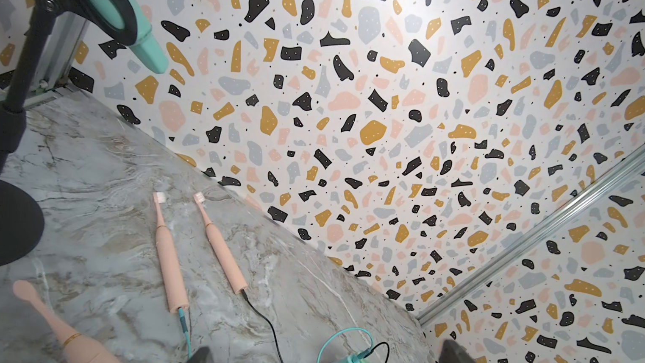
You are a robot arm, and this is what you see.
Q1. How far should I advance the hand so its fingertips are level with the toothbrush at 230,267 in centimeters? Reply in plain English.
A1. 33.7 cm or so.

Q2. In this picture, the toothbrush at 230,267 is left of the gripper or right? Reply in plain English.
A2. It's left for the toothbrush at 230,267.

